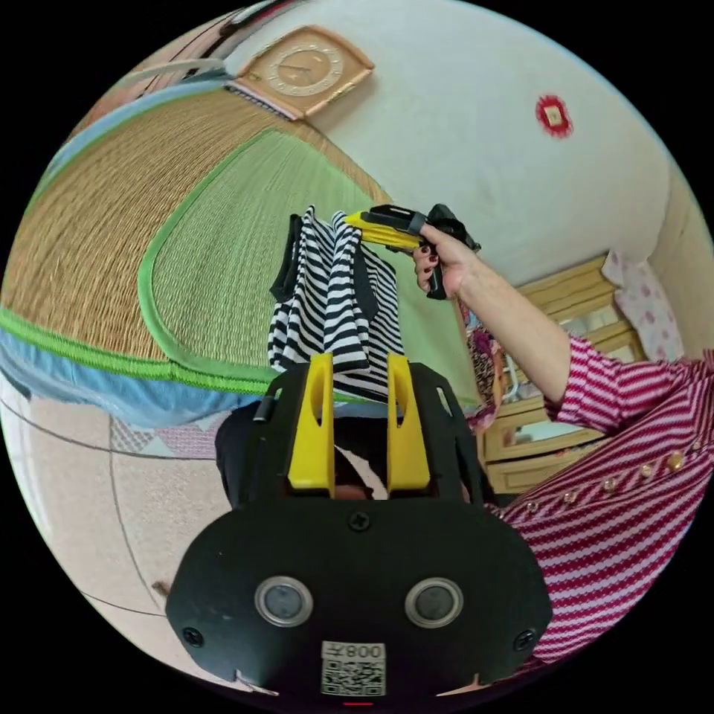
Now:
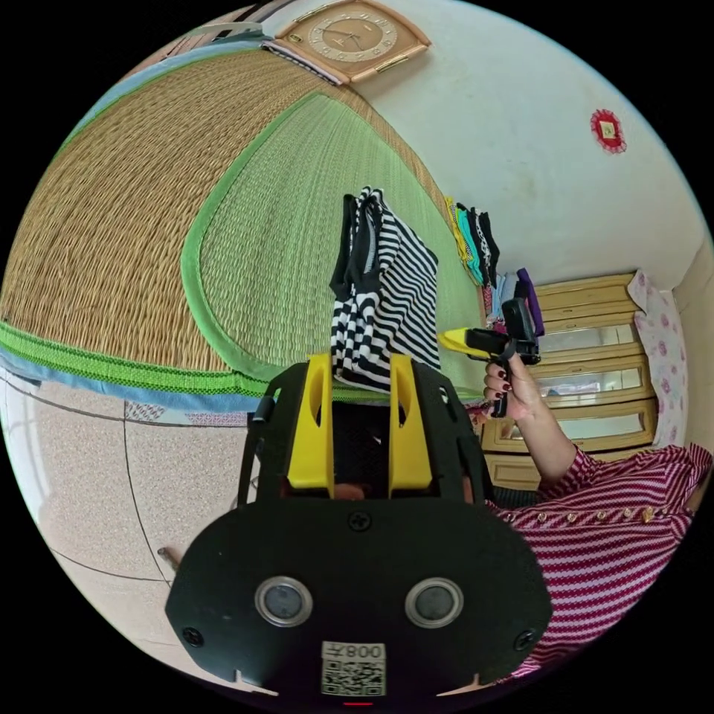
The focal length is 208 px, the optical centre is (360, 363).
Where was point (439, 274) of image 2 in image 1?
[399, 283]
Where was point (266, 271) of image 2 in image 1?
[208, 279]
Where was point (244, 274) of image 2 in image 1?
[187, 281]
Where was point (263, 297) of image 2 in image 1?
[203, 300]
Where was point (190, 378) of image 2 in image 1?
[134, 364]
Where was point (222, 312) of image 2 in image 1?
[165, 311]
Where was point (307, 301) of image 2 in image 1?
[245, 304]
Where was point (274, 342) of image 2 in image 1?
[210, 338]
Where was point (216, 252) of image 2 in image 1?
[166, 265]
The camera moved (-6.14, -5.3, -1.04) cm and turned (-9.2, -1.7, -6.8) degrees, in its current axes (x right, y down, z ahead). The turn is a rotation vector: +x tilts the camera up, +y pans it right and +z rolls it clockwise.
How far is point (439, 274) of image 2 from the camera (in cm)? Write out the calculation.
Match in image 1: (399, 283)
Lens distortion: too large to triangulate
Depth ~ 63.1 cm
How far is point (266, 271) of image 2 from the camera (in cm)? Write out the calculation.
Match in image 1: (208, 279)
Lens distortion: too large to triangulate
Depth ~ 18.8 cm
